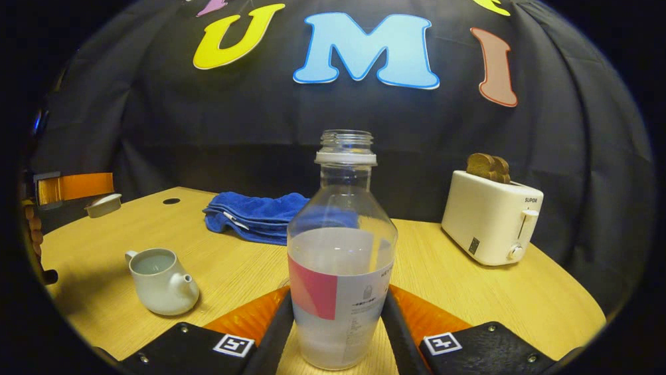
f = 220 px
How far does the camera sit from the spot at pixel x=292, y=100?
0.498 meters
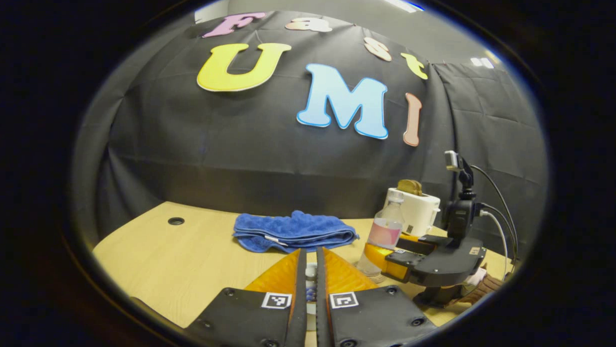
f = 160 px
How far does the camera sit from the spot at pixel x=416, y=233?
0.410 meters
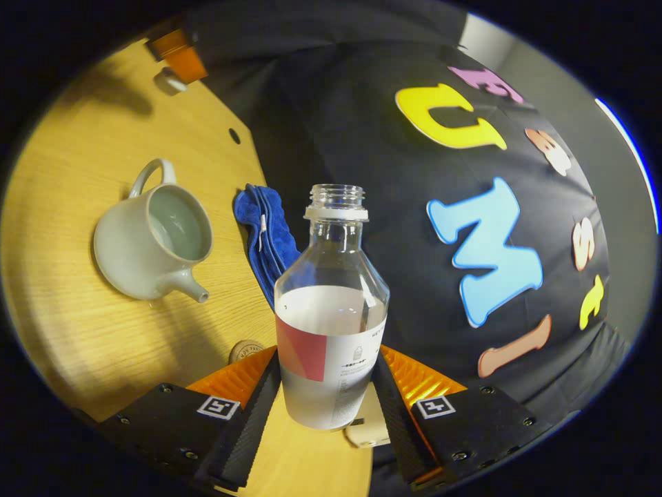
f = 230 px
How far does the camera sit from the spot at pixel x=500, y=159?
0.466 meters
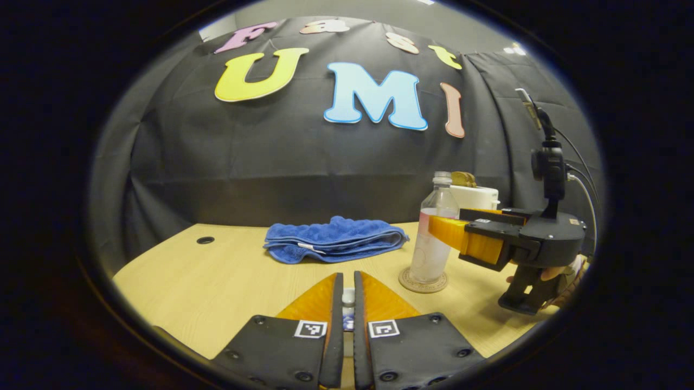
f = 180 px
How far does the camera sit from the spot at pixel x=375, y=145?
0.536 meters
